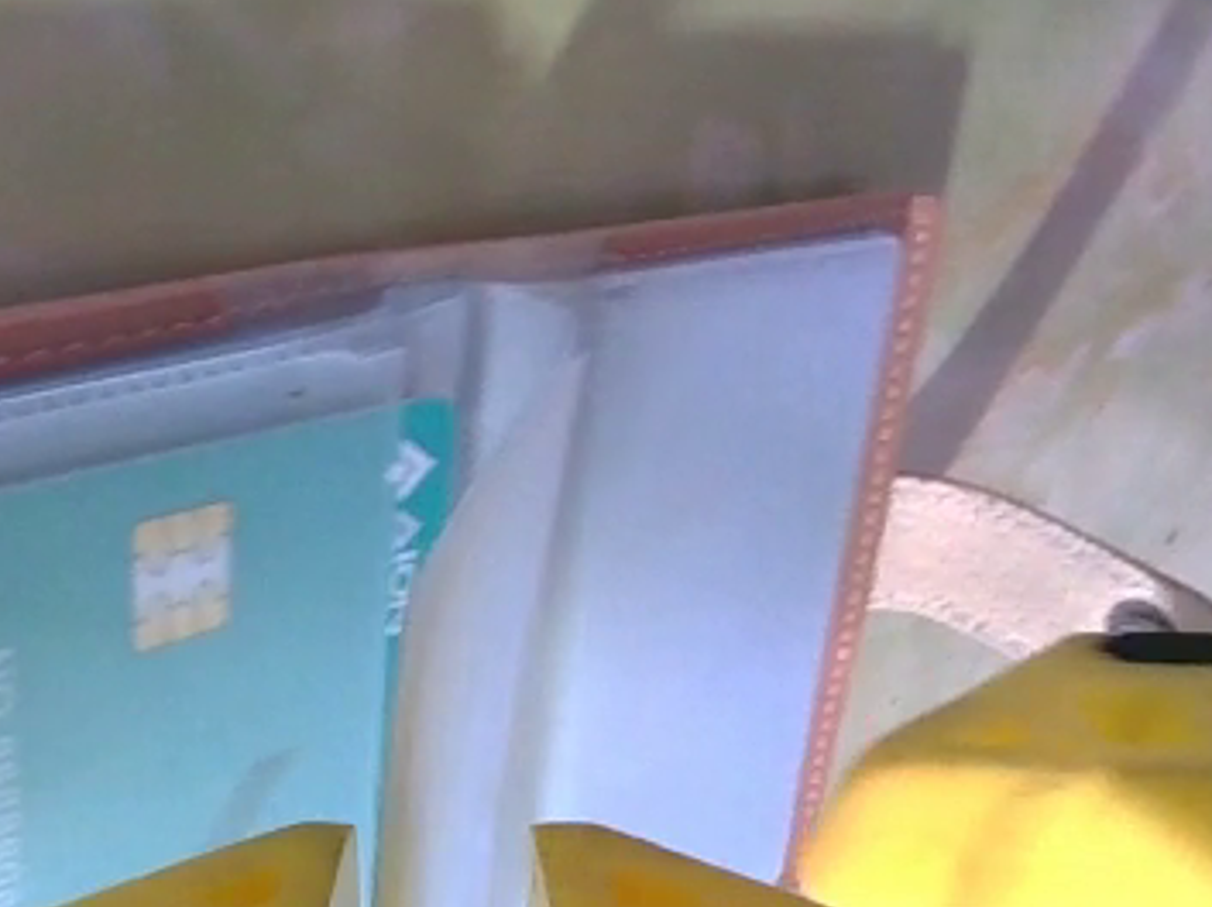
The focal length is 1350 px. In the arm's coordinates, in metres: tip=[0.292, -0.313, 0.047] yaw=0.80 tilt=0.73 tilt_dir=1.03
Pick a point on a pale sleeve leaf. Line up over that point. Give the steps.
Pale sleeve leaf: at (478, 558)
Going straight down, the gripper lands at: (259, 669)
Error right in the picture ≈ 0.027 m
Error up in the picture ≈ 0.001 m
Picture right, in the arm's axes = (cos(yaw), sin(yaw)) = (cos(0.80), sin(0.80)) = (0.697, 0.717)
Picture up, in the arm's axes = (-sin(yaw), cos(yaw)) = (-0.717, 0.697)
Move = error right × picture right + error up × picture up = 0.027 × (0.697, 0.717) + 0.001 × (-0.717, 0.697) = (0.018, 0.020) m
New position = tip + move = (0.292, -0.313) + (0.018, 0.020) = (0.310, -0.293) m
Length of the move = √(0.018² + 0.020²) = 0.027 m
Already lined up (within 0.02 m)? 0.027 ≥ 0.02, so no
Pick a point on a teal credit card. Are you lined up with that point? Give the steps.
Teal credit card: at (84, 695)
Going straight down, the gripper lands at: (259, 669)
Error right in the picture ≈ -0.015 m
Error up in the picture ≈ 0.004 m
Picture right, in the arm's axes = (cos(yaw), sin(yaw)) = (cos(0.80), sin(0.80)) = (0.697, 0.717)
Picture up, in the arm's axes = (-sin(yaw), cos(yaw)) = (-0.717, 0.697)
Move = error right × picture right + error up × picture up = -0.015 × (0.697, 0.717) + 0.004 × (-0.717, 0.697) = (-0.013, -0.008) m
New position = tip + move = (0.292, -0.313) + (-0.013, -0.008) = (0.279, -0.321) m
Length of the move = √((-0.013)² + (-0.008)²) = 0.015 m
Lined up (within 0.02 m)? 0.015 < 0.02, so yes
